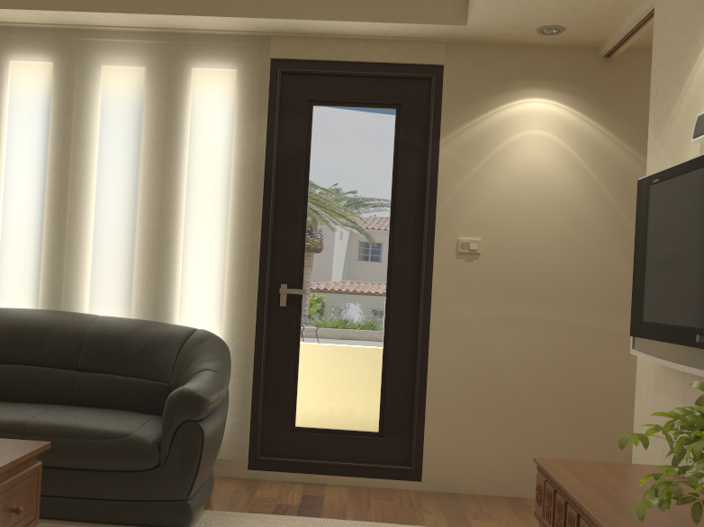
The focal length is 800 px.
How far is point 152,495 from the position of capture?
11.7ft

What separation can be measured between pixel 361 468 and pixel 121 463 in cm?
154

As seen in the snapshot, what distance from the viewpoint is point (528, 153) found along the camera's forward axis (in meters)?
4.66

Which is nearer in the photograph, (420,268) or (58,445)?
(58,445)

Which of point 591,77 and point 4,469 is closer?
point 4,469

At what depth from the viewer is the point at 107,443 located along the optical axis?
357 centimetres

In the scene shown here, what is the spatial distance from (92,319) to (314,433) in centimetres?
143

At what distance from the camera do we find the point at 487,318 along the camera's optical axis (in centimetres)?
463

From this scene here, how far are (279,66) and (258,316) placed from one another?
1.47 m

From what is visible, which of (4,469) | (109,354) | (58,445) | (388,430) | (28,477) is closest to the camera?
(4,469)

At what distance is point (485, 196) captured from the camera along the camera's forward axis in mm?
4651

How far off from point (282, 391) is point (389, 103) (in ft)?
5.91

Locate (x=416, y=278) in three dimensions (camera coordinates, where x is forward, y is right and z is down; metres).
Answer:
(4.66, 0.37, 0.09)

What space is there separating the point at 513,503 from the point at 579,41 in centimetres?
261

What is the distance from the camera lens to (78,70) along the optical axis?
4679 mm

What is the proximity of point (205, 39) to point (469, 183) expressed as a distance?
176 centimetres

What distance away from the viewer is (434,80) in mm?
4669

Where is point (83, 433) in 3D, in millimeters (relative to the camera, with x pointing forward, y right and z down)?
(3588, -1228, 776)

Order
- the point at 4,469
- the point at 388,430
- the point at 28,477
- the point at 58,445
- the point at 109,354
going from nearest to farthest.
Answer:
the point at 4,469 → the point at 28,477 → the point at 58,445 → the point at 109,354 → the point at 388,430

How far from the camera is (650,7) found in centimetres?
387

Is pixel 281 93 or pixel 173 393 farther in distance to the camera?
pixel 281 93

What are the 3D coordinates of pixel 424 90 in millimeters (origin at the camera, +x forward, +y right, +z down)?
(4698, 421, -1011)

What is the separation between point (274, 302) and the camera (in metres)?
4.67
